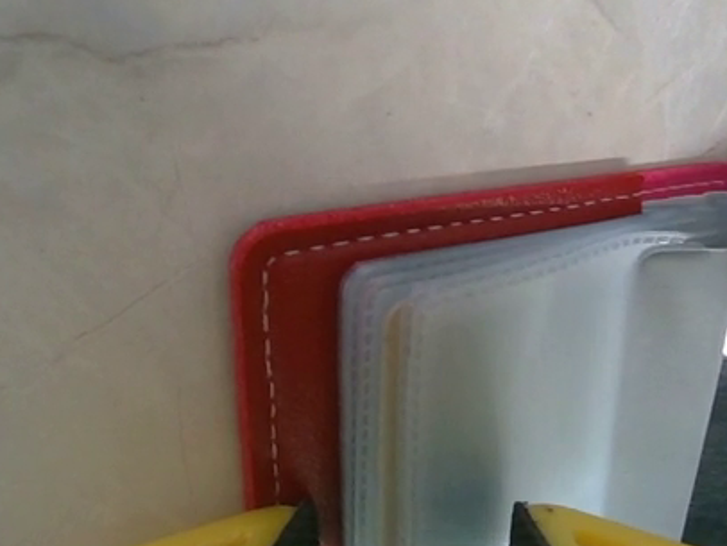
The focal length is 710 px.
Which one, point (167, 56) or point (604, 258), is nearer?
point (167, 56)

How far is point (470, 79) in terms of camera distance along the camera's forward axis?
0.082m

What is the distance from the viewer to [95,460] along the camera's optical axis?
8.0 centimetres

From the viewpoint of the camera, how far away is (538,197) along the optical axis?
0.294 ft

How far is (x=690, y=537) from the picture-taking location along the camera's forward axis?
0.383ft

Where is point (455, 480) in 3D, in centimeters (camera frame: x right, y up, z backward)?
(1.2, -2.7, -9.0)

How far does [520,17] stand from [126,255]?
0.052m

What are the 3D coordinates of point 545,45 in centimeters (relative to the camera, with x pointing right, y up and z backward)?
(2.2, 2.8, -8.5)

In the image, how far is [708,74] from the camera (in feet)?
0.320

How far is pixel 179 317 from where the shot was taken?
0.255 ft

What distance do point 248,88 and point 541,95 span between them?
0.037 metres

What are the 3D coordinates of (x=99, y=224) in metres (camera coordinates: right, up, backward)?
(-0.026, 0.005, -0.071)

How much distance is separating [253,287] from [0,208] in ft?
0.083

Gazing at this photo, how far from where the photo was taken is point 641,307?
3.88 inches

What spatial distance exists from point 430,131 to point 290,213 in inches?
0.75

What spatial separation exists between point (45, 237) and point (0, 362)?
0.014 m

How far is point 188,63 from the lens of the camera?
69mm

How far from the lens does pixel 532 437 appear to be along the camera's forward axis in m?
0.096

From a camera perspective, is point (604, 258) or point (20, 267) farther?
point (604, 258)

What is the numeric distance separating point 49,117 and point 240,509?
52mm
